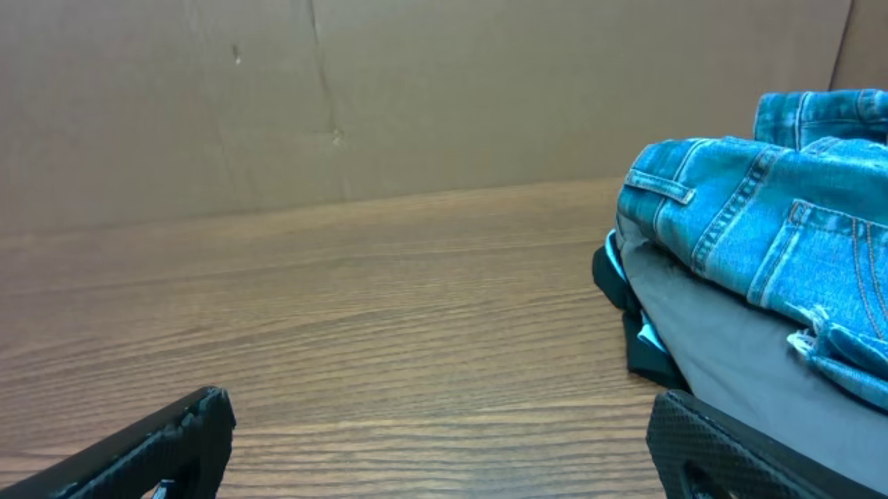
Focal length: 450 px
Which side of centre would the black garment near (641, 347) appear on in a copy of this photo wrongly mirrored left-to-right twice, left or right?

right

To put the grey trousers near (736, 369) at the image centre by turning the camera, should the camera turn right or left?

right

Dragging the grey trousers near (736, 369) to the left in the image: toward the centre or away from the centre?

toward the centre

